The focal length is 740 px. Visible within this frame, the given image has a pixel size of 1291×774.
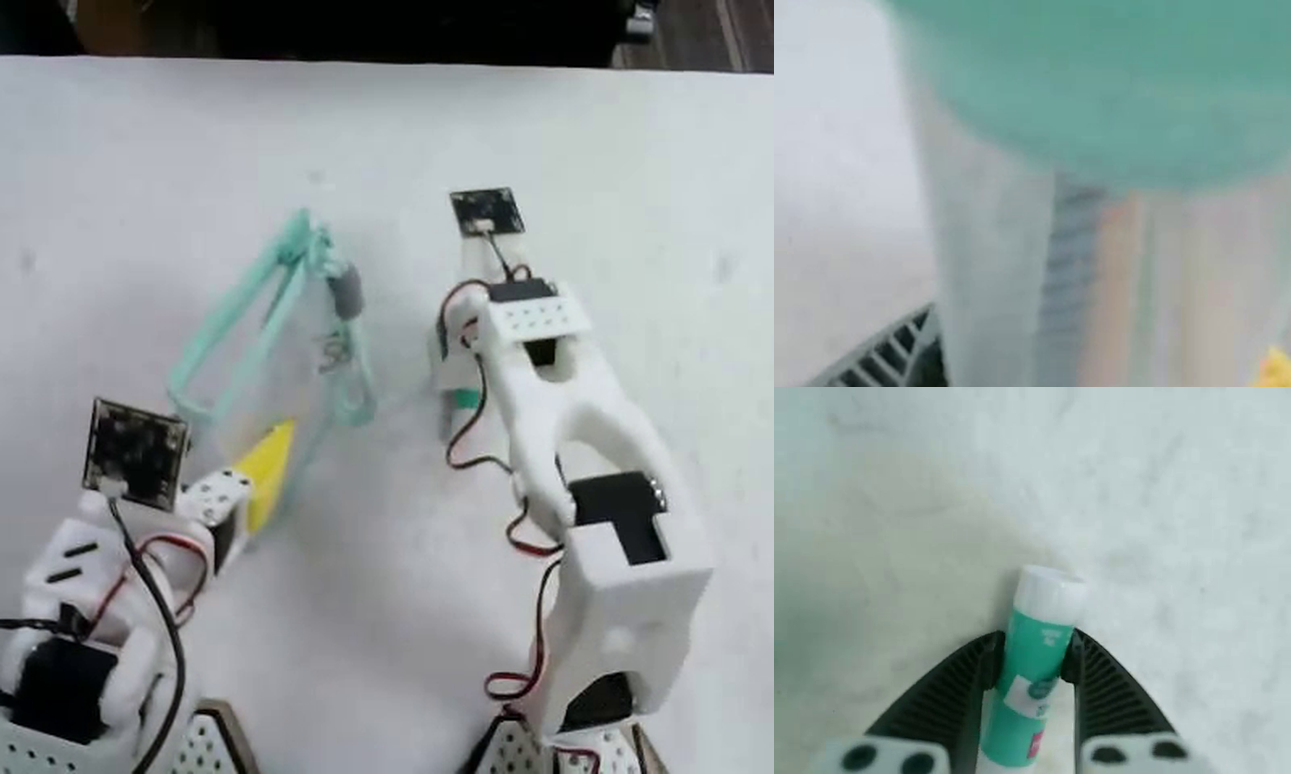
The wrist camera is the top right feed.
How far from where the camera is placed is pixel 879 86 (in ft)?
1.097

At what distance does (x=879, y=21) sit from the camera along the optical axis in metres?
0.365

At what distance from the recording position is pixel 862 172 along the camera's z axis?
30.0 centimetres

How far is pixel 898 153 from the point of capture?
0.308m

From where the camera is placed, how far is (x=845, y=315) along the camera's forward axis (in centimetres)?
25.7

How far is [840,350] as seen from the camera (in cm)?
24.9

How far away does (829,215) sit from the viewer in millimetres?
285

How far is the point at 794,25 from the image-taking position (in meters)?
0.362

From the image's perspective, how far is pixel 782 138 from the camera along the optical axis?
312mm
